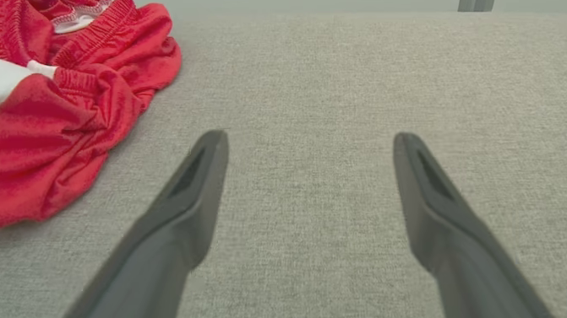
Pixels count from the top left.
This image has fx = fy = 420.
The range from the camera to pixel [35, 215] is 224 millimetres.
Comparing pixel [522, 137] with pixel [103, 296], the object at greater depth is pixel [522, 137].
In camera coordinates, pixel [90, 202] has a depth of 244 millimetres.
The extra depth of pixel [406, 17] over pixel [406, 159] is 344 millimetres.
